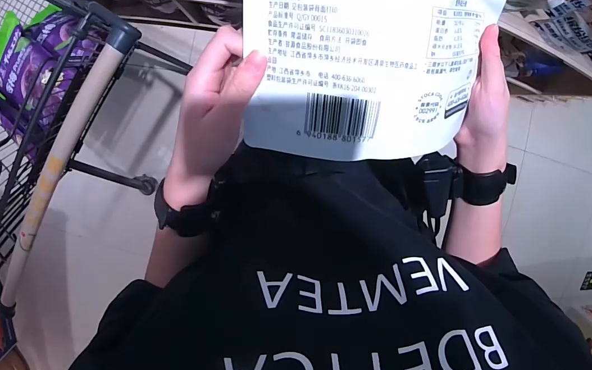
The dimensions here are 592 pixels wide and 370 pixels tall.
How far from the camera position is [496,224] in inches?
12.81

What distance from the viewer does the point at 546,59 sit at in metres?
0.622

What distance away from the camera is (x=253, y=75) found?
0.205m

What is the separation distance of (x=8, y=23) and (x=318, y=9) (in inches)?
31.90

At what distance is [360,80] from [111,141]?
1.318m

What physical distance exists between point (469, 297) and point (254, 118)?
0.200 m

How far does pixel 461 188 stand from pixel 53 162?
0.461 meters

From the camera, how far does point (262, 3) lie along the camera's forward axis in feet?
0.616

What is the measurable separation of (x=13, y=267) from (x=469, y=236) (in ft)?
1.946

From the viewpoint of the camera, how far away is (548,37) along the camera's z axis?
0.524 m

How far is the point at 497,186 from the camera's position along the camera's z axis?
29.8cm

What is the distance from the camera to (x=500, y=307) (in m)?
0.205

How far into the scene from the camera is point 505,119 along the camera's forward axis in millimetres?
261

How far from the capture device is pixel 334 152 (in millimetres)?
239

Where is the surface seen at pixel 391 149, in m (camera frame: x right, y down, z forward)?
(0.069, -0.025, 0.243)

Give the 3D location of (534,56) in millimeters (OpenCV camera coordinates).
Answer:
(578, -285, 634)

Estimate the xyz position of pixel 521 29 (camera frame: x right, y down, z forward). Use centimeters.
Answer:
(46.0, -29.2, 52.8)
